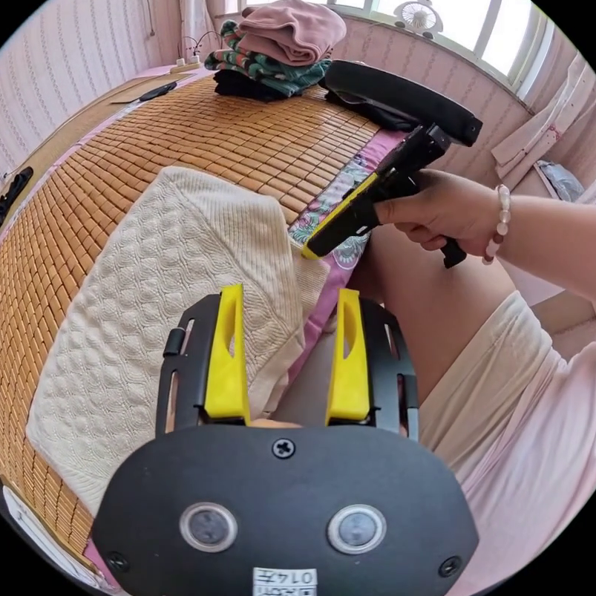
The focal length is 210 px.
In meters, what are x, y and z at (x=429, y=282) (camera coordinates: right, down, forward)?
(0.166, -0.018, 0.234)

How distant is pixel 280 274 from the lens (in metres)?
0.246

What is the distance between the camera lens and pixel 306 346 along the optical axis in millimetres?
280

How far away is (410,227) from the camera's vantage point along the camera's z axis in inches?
7.26

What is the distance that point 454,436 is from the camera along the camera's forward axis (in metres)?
0.143

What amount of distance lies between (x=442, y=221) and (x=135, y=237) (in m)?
0.341

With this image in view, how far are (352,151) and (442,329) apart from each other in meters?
0.406

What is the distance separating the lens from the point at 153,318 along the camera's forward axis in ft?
0.662

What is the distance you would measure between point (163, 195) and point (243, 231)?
0.432ft

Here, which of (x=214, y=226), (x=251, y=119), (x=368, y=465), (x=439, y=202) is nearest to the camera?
(x=368, y=465)

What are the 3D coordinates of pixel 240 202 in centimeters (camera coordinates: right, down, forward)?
(-7.4, -12.3, 24.5)

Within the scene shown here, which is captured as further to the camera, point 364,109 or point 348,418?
point 364,109

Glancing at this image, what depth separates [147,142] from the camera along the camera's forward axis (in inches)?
14.46

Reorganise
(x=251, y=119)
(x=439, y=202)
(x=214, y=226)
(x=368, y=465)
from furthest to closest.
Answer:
(x=251, y=119)
(x=214, y=226)
(x=439, y=202)
(x=368, y=465)

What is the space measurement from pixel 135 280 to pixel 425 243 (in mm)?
330

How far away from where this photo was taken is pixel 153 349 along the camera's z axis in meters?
0.196

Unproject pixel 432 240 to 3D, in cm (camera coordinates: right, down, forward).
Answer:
(14.0, -5.8, 18.7)

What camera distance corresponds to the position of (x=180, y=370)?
0.071 metres

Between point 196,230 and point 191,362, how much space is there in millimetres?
207

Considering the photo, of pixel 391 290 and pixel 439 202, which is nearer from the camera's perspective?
pixel 439 202

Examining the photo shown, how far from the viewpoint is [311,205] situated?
31.9 cm

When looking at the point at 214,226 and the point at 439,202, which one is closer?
the point at 439,202

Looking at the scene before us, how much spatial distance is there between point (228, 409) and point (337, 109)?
74.5 cm
